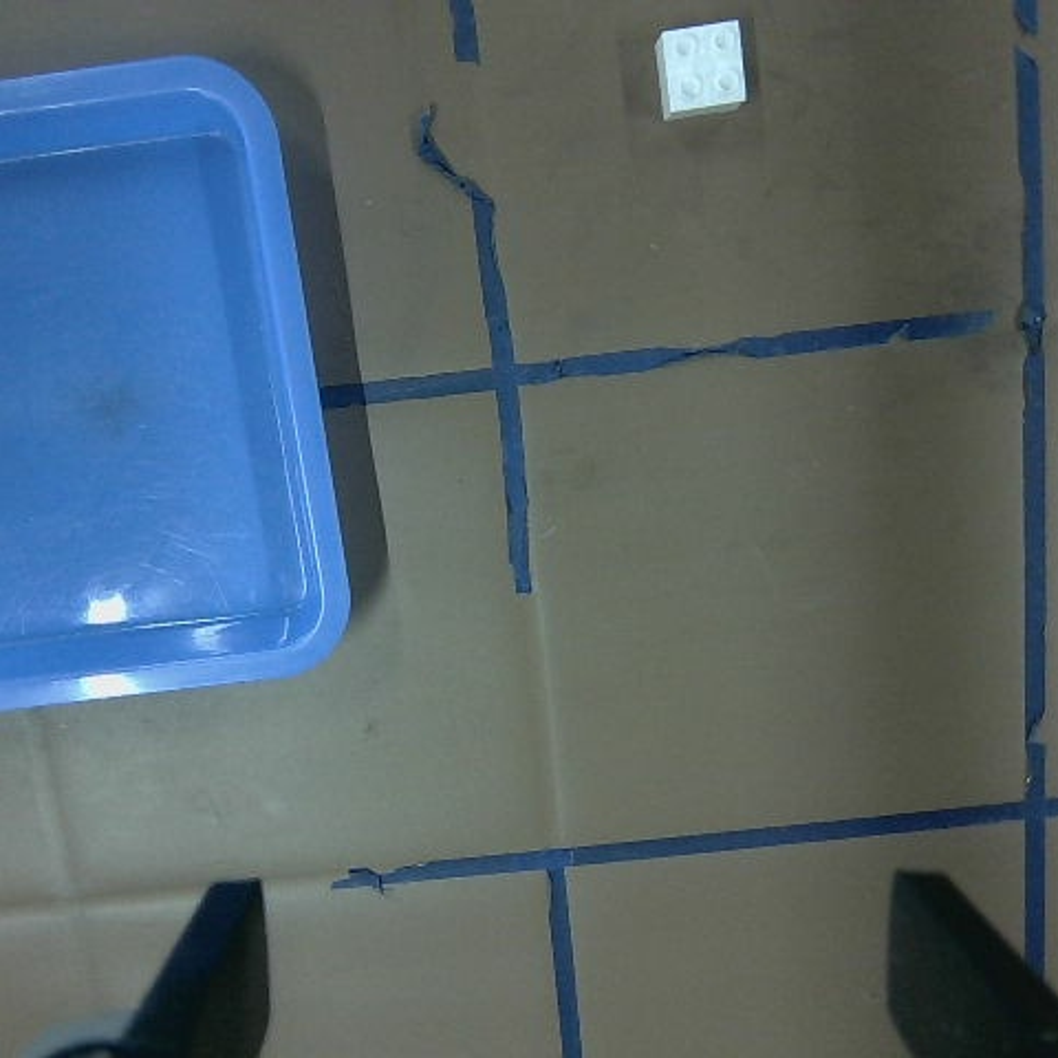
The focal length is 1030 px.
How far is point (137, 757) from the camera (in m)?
0.51
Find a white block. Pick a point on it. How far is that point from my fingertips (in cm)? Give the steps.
Where the fingertips would meet: at (571, 898), depth ≈ 16.0 cm
White block: at (699, 56), depth ≈ 41.9 cm
Ahead = object depth - fingertip depth = 41.9 - 16.0 = 25.9 cm
Right of the fingertips ≈ 7.1 cm
Down from the fingertips ≈ -25.1 cm
Distance = sqrt(ahead^2 + right^2 + down^2) = sqrt(25.9^2 + 7.1^2 + (-25.1)^2) = 36.8 cm
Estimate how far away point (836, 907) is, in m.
0.52
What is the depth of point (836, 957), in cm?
52.4
